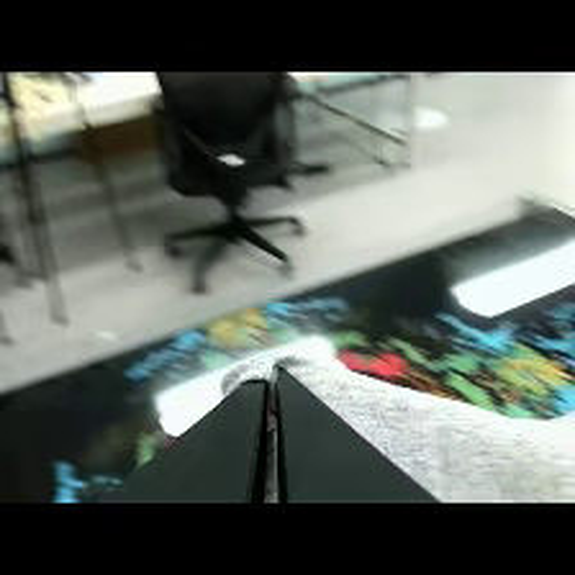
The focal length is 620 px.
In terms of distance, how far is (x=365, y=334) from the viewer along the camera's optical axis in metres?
1.093

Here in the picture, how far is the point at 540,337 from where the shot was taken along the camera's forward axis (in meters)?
1.041

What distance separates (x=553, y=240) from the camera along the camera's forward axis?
4.248ft

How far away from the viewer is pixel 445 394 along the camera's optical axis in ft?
3.127

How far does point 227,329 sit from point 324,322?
181mm

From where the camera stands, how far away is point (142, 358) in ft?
3.606

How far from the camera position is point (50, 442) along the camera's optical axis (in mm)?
942

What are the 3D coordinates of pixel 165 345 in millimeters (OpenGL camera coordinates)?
(-187, -87, -1125)

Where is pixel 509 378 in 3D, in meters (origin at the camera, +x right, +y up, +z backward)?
(0.378, -0.127, -0.965)

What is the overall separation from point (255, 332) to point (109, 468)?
1.197ft

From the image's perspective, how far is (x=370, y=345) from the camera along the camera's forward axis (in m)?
1.068

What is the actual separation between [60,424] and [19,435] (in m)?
0.063

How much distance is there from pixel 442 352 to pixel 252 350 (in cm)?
32.4

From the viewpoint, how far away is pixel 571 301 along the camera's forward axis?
1117 millimetres

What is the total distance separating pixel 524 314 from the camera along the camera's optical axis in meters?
1.097

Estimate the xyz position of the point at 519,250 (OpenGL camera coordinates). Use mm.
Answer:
(522, 98, -1277)

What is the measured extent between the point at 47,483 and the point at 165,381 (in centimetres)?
25.0

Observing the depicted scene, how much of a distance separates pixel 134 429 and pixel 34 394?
0.701ft
